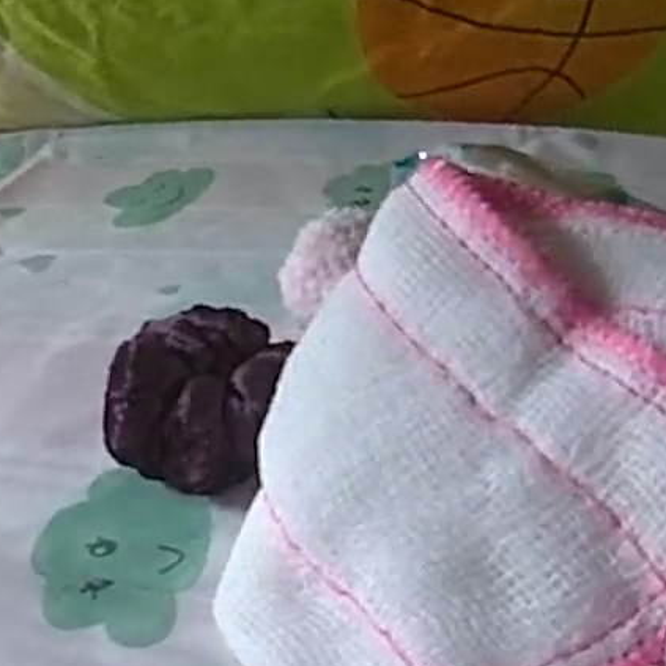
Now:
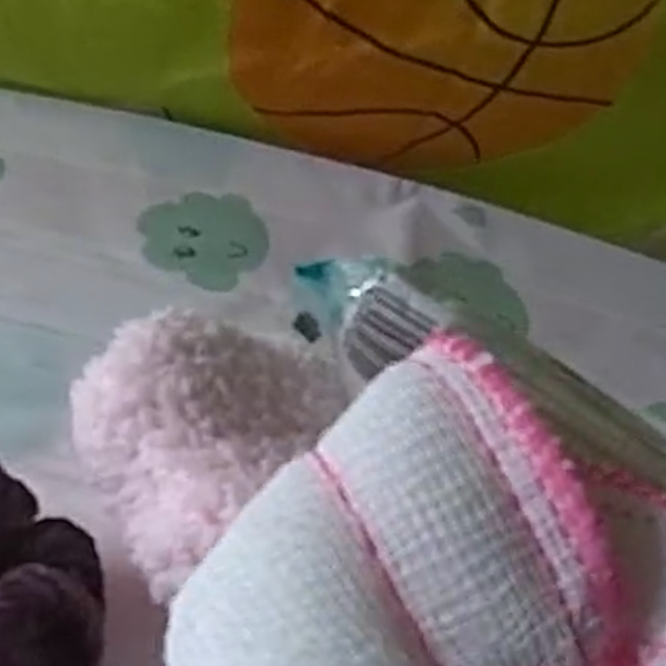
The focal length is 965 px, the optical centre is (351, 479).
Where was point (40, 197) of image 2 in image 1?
[245, 187]
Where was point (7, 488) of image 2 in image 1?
[249, 324]
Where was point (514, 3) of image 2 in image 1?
out of view
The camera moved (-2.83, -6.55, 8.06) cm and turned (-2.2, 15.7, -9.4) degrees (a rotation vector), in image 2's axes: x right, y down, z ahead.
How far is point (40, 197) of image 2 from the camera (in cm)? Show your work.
In image 1: (245, 187)
Lens distortion: too large to triangulate
Depth by eye ~ 30.5 cm
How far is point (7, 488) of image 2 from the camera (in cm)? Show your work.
In image 1: (249, 324)
Lens distortion: too large to triangulate
Depth by eye ~ 16.7 cm
